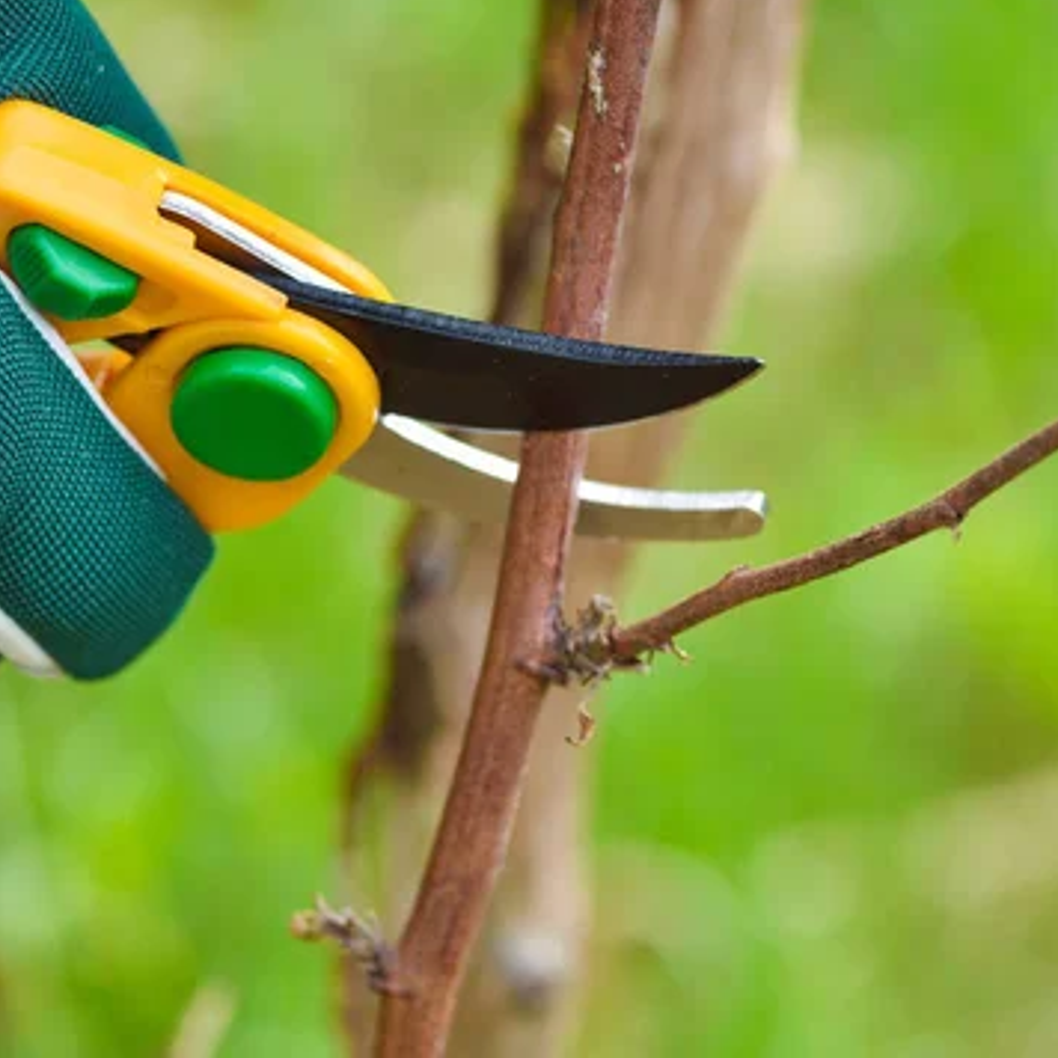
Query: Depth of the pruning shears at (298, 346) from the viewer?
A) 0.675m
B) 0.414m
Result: B) 0.414m
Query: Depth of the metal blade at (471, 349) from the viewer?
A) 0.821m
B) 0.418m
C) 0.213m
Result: B) 0.418m
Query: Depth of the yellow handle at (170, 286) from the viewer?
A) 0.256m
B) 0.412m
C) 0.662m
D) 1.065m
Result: B) 0.412m
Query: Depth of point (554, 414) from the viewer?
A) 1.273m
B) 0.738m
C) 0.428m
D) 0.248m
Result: C) 0.428m
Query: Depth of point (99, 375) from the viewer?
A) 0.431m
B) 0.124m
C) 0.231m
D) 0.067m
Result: A) 0.431m
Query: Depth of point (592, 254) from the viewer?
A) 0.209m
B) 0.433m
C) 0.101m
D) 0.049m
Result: B) 0.433m
